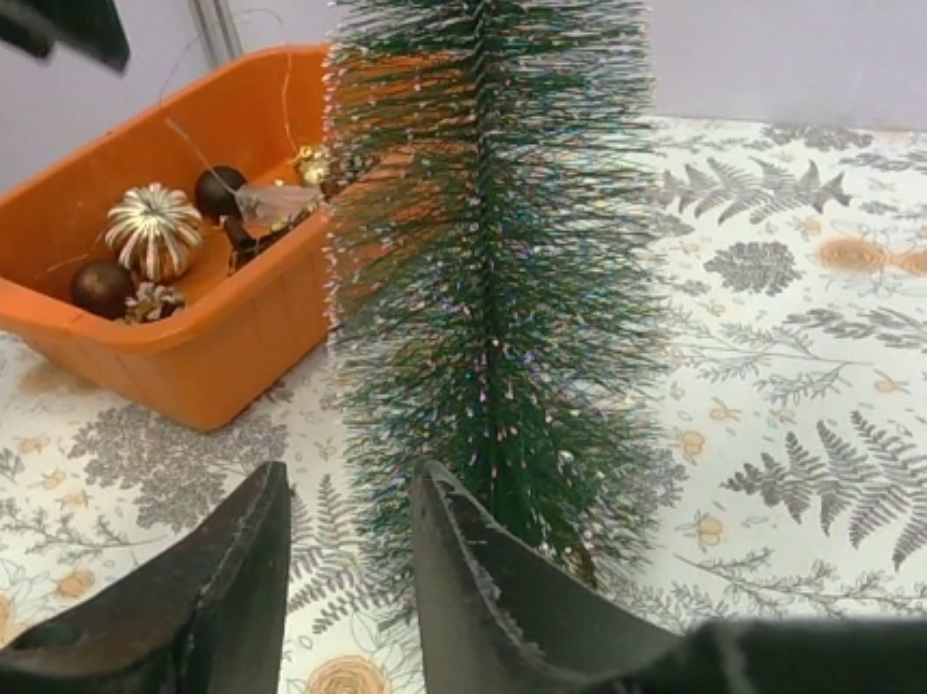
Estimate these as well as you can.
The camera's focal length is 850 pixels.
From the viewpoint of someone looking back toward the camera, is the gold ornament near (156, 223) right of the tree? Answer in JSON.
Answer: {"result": "yes"}
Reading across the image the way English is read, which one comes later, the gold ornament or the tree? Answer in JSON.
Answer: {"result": "the tree"}
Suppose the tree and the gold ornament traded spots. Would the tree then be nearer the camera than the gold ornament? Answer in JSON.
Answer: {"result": "no"}
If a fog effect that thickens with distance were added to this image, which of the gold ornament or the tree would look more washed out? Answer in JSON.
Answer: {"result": "the gold ornament"}
